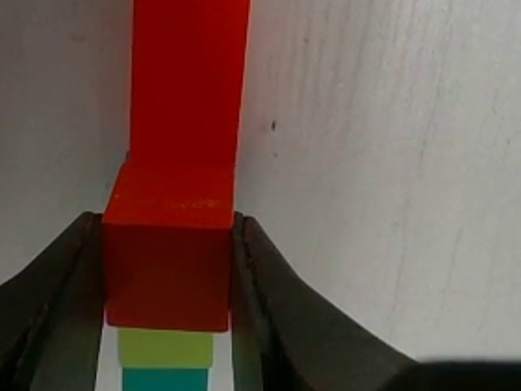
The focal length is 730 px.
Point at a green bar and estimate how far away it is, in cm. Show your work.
Position in the image: (145, 349)
Opposite edges: (119, 348), (212, 348)
Size in the image = 212 - 119 = 93 px
Actual size ~ 2.4 cm
Depth = focal length * actual size / size in the image = 730 * 2.4 / 93 = 18.8 cm
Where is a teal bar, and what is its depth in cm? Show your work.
Position in the image: (182, 386)
Opposite edges: (123, 385), (206, 385)
Size in the image = 206 - 123 = 83 px
Actual size ~ 2.4 cm
Depth = focal length * actual size / size in the image = 730 * 2.4 / 83 = 21.1 cm
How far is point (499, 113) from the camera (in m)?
0.187
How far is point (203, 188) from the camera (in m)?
0.153
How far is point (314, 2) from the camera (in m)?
0.176
